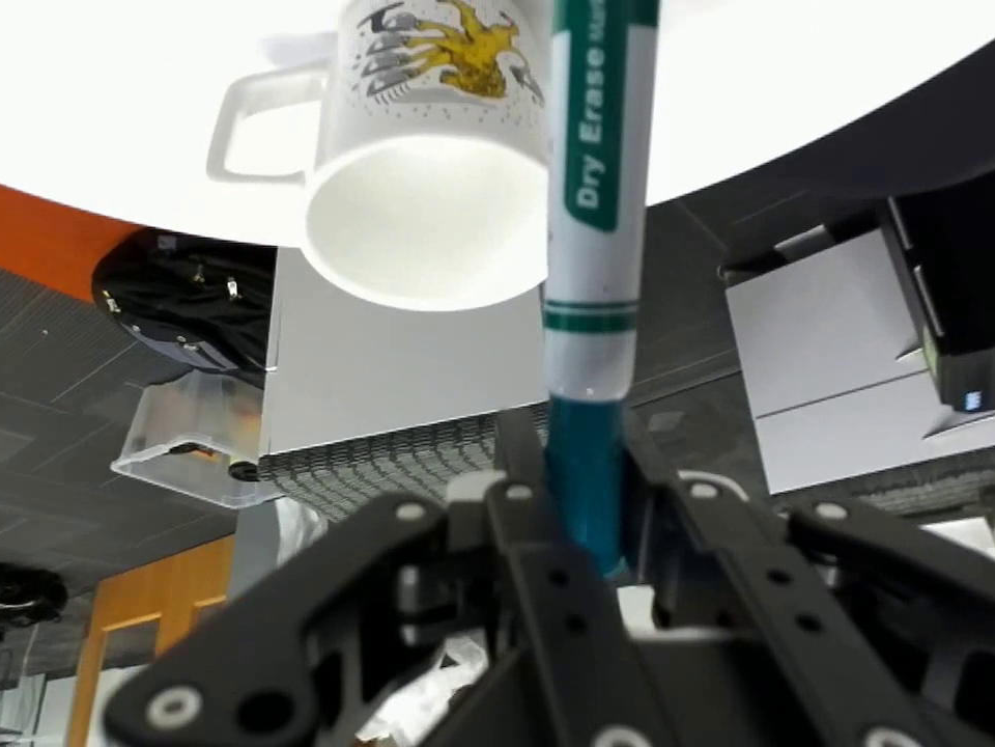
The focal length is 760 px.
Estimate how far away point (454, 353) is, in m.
1.127
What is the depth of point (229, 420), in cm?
205.3
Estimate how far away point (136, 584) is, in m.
4.009
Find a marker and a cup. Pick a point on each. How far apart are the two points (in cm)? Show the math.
Marker: pixel (602, 45), depth ≈ 11.5 cm
Cup: pixel (418, 185), depth ≈ 28.3 cm
Offset across the image ≈ 3.6 cm
Depth offset = 28.3 − 11.5 = 16.8 cm
Distance = √(offset across the image² + depth offset²) = √(3.6² + 16.8²) = 17.2 cm
